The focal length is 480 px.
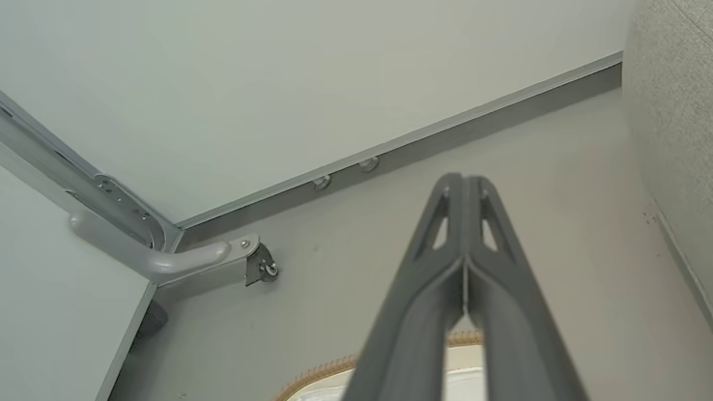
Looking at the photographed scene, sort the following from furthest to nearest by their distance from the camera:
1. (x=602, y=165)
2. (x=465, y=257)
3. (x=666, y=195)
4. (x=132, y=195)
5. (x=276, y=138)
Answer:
(x=132, y=195)
(x=276, y=138)
(x=602, y=165)
(x=666, y=195)
(x=465, y=257)

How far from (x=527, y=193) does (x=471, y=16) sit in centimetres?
26.4

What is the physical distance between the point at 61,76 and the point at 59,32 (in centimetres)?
7.8

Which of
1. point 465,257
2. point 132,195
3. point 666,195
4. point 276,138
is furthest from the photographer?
point 132,195

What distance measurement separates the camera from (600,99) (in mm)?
689

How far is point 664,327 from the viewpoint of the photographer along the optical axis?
1.480 feet

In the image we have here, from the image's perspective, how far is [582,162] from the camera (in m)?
0.636

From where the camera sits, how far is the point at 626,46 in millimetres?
363

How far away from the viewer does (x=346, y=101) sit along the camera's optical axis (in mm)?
745

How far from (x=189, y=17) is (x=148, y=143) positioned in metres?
0.257

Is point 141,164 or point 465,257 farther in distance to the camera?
point 141,164

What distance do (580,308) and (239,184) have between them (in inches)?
24.18

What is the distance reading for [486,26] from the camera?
2.057 feet

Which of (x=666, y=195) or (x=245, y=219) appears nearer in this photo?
(x=666, y=195)

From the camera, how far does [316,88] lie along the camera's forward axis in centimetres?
73.4

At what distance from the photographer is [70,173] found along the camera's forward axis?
0.851m

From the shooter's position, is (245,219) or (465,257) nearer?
(465,257)

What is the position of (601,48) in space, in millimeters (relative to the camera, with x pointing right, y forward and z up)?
(357, 628, 221)

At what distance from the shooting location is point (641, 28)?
12.68 inches

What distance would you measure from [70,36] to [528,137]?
2.249 feet

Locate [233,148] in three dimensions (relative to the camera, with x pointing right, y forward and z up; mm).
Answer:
(-202, 835, 89)

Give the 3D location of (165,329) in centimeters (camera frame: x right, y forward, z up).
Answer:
(-32.8, 93.0, -22.4)

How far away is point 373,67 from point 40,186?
51.3 cm
